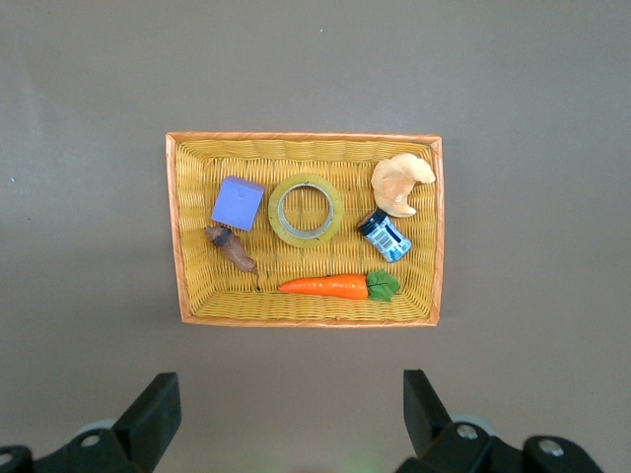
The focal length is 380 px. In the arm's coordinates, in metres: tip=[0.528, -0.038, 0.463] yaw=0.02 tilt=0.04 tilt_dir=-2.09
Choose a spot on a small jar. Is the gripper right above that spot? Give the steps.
Small jar: at (378, 229)
Where the gripper would land: (313, 236)
Gap right in the image ≈ 0.098 m
Gap up in the image ≈ 0.010 m
Image right, in the arm's axes = (cos(yaw), sin(yaw)) = (cos(0.02), sin(0.02)) = (1.000, 0.020)
Image up, in the arm's axes = (-sin(yaw), cos(yaw)) = (-0.020, 1.000)
Move = gap right × image right + gap up × image up = 0.098 × (1.000, 0.020) + 0.010 × (-0.020, 1.000) = (0.098, 0.012) m
Goal = tip + move = (0.528, -0.038) + (0.098, 0.012) = (0.626, -0.026) m
Distance to move = √(0.098² + 0.012²) = 0.099 m
Lined up (within 0.02 m)? 0.099 ≥ 0.02, so no
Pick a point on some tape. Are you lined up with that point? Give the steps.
Tape: at (301, 238)
Where the gripper would land: (313, 236)
Gap right in the image ≈ -0.018 m
Gap up in the image ≈ -0.004 m
Image right, in the arm's axes = (cos(yaw), sin(yaw)) = (cos(0.02), sin(0.02)) = (1.000, 0.020)
Image up, in the arm's axes = (-sin(yaw), cos(yaw)) = (-0.020, 1.000)
Move = gap right × image right + gap up × image up = -0.018 × (1.000, 0.020) + (-0.004) × (-0.020, 1.000) = (-0.018, -0.004) m
Goal = tip + move = (0.528, -0.038) + (-0.018, -0.004) = (0.510, -0.042) m
Distance to move = √((-0.018)² + (-0.004)²) = 0.018 m
Lined up (within 0.02 m)? 0.018 < 0.02, so yes
